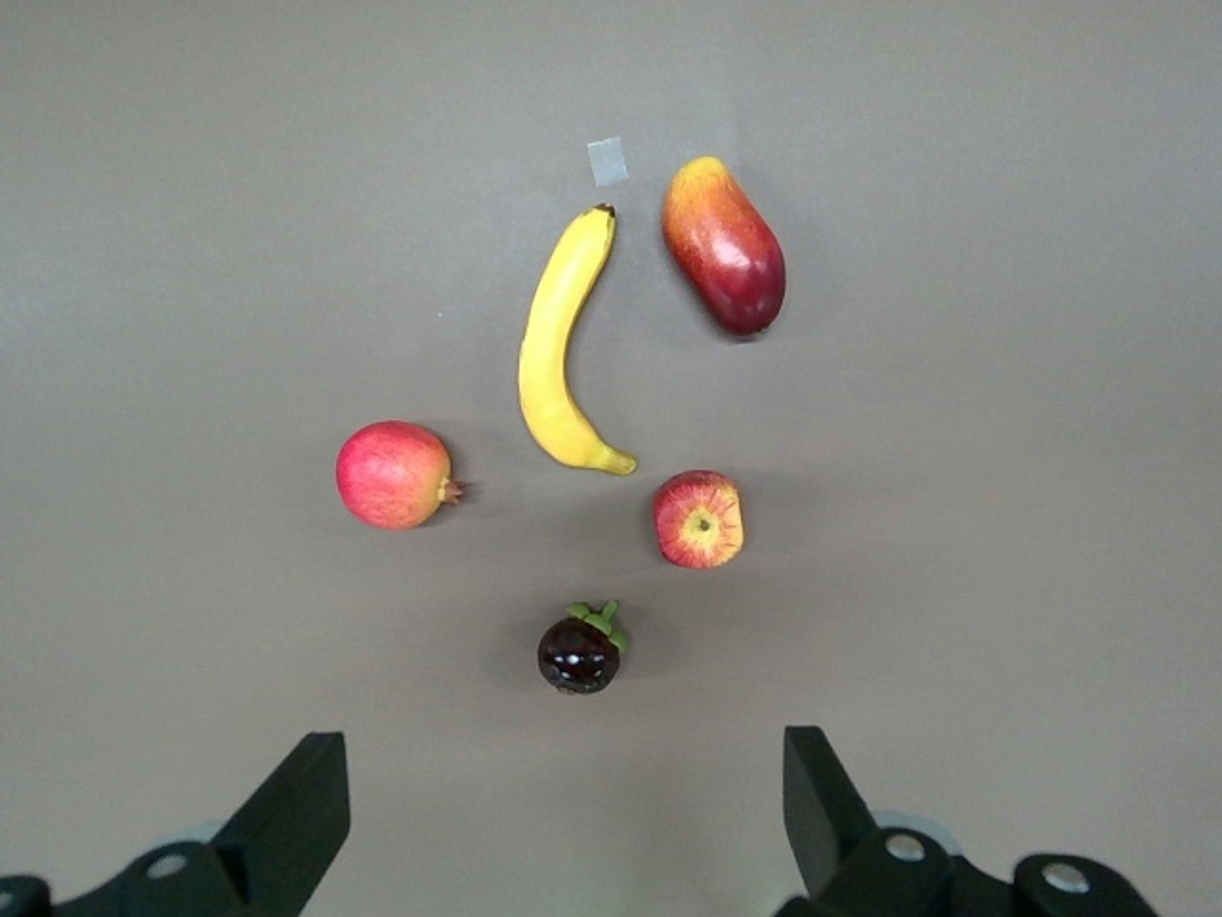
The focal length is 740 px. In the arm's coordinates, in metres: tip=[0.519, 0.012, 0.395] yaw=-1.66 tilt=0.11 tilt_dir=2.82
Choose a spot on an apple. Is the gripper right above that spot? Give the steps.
Apple: at (697, 514)
Spot straight below the gripper: (616, 449)
Gap right in the image ≈ 0.057 m
Gap up in the image ≈ -0.038 m
Image right, in the arm's axes = (cos(yaw), sin(yaw)) = (cos(-1.66), sin(-1.66)) = (-0.089, -0.996)
Image up, in the arm's axes = (-sin(yaw), cos(yaw)) = (0.996, -0.089)
Move = gap right × image right + gap up × image up = 0.057 × (-0.089, -0.996) + (-0.038) × (0.996, -0.089) = (-0.043, -0.053) m
Goal = tip + move = (0.519, 0.012) + (-0.043, -0.053) = (0.476, -0.041) m
Length of the move = √((-0.043)² + (-0.053)²) = 0.068 m
Lined up (within 0.02 m)? 0.068 ≥ 0.02, so no
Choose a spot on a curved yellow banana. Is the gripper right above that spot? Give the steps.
Curved yellow banana: at (558, 425)
Spot straight below the gripper: (616, 449)
Gap right in the image ≈ -0.040 m
Gap up in the image ≈ 0.021 m
Image right, in the arm's axes = (cos(yaw), sin(yaw)) = (cos(-1.66), sin(-1.66)) = (-0.089, -0.996)
Image up, in the arm's axes = (-sin(yaw), cos(yaw)) = (0.996, -0.089)
Move = gap right × image right + gap up × image up = -0.040 × (-0.089, -0.996) + 0.021 × (0.996, -0.089) = (0.024, 0.038) m
Goal = tip + move = (0.519, 0.012) + (0.024, 0.038) = (0.543, 0.050) m
Length of the move = √(0.024² + 0.038²) = 0.045 m
Lined up (within 0.02 m)? 0.045 ≥ 0.02, so no
